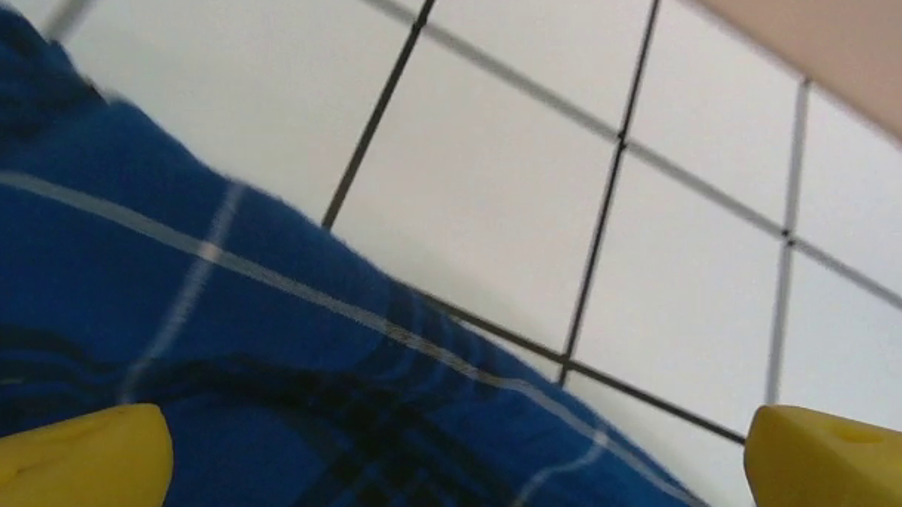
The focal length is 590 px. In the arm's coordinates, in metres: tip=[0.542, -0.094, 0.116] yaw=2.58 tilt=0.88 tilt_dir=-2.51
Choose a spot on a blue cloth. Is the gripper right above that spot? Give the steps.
Blue cloth: pixel (356, 433)
Spot straight below the gripper: (336, 430)
Error right in the image: about 0.006 m
Error up in the image: about -0.001 m
Image right, in the arm's axes = (cos(yaw), sin(yaw)) = (cos(2.58), sin(2.58)) = (-0.846, 0.533)
Image up, in the arm's axes = (-sin(yaw), cos(yaw)) = (-0.533, -0.846)
Move = error right * image right + error up * image up = 0.006 * (-0.846, 0.533) + (-0.001) * (-0.533, -0.846) = (-0.005, 0.004) m
Goal = tip + move = (0.542, -0.094) + (-0.005, 0.004) = (0.537, -0.090) m
Distance to move = sqrt((-0.005)^2 + 0.004^2) = 0.006 m
Lined up (within 0.02 m)? 0.006 < 0.02, so yes
